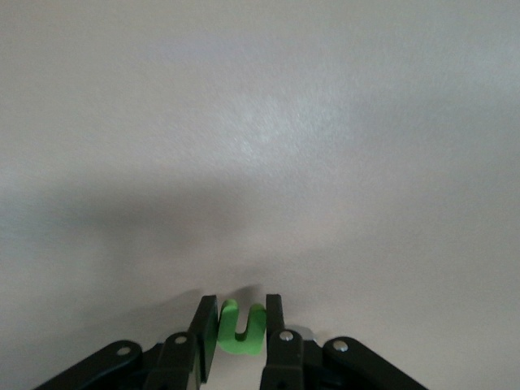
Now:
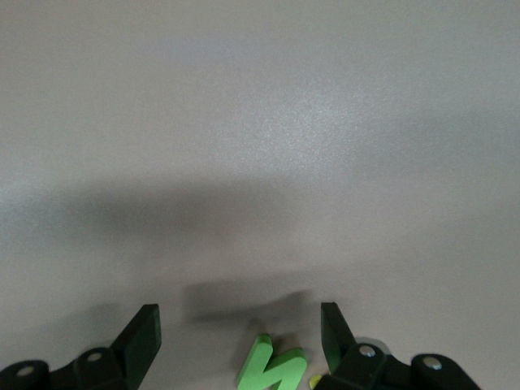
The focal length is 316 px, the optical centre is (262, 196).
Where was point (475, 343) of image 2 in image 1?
out of view
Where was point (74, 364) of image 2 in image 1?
on the gripper
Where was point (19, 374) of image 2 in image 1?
on the gripper
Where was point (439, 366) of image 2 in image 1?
on the gripper
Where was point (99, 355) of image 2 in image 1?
on the gripper
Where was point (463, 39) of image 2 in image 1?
out of view
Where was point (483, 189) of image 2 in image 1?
out of view
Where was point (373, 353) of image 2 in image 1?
on the gripper
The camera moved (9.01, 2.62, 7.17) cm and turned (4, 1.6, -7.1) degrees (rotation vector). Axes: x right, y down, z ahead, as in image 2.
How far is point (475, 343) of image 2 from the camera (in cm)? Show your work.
In image 1: out of view, so can't triangulate
Depth ≈ 16.9 cm
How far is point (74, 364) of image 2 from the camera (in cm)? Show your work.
In image 1: it moves with the camera, so can't triangulate
Depth ≈ 10.4 cm
